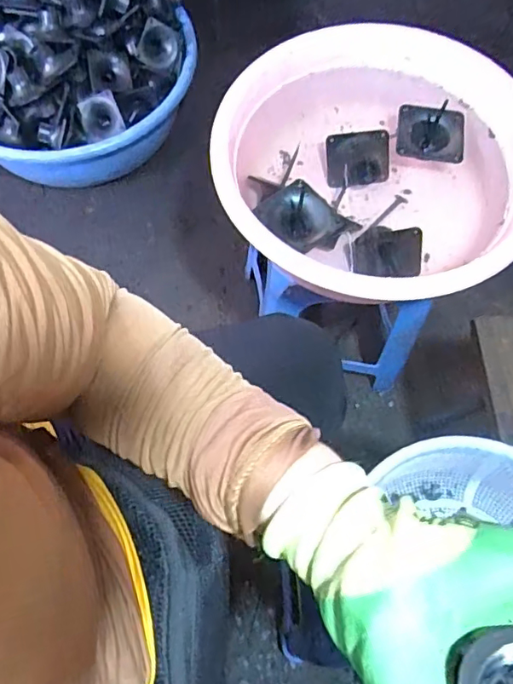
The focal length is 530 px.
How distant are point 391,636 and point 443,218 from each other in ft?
2.308

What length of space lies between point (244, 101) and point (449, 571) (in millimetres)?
708

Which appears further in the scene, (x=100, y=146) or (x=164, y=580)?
(x=100, y=146)

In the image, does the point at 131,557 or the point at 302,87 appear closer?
the point at 131,557

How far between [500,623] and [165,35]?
1.365 metres

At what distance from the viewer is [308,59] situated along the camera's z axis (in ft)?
2.582

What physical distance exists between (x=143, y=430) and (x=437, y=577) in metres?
0.161

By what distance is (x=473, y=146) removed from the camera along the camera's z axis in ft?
2.623

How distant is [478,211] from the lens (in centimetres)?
77.6

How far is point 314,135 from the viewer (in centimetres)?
82.3

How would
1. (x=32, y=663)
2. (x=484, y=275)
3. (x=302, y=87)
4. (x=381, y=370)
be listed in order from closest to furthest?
(x=32, y=663) → (x=484, y=275) → (x=302, y=87) → (x=381, y=370)

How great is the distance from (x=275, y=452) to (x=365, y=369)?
86.3 centimetres

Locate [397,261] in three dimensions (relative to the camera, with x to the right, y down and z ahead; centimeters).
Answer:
(19.8, -11.3, 76.1)

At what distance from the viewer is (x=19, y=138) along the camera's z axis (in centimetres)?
118.5

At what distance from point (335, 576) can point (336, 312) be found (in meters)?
1.138

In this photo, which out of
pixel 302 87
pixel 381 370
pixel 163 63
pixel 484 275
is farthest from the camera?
pixel 163 63

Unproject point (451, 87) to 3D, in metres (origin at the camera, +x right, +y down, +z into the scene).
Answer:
(0.291, -0.383, 0.814)

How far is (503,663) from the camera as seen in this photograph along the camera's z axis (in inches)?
7.23

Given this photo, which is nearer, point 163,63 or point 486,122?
point 486,122

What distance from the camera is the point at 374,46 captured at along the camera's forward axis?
2.601 feet

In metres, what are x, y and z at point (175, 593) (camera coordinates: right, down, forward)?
(-0.052, 0.160, 0.336)

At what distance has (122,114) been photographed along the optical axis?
117.3 cm

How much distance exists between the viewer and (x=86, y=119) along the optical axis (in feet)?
3.874
